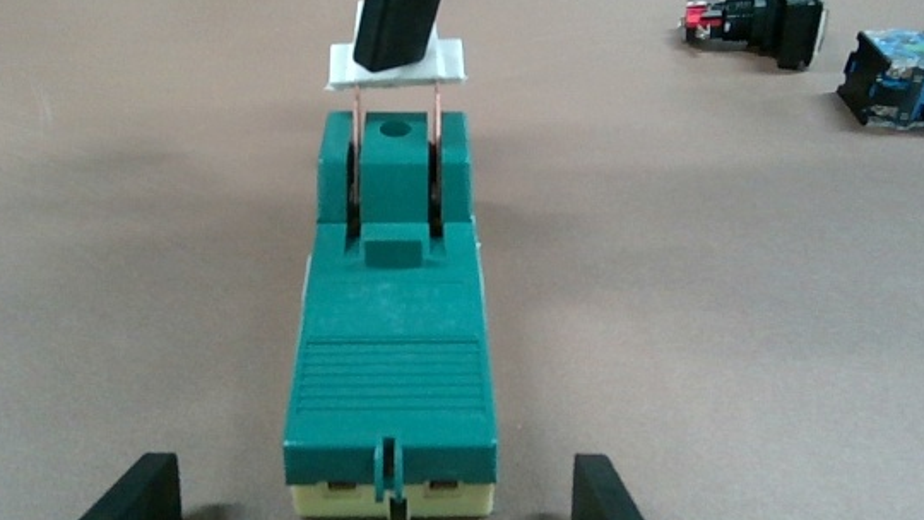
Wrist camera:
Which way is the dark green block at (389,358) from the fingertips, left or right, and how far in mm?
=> 4mm right
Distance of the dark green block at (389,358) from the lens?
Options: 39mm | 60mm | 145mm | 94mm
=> 145mm
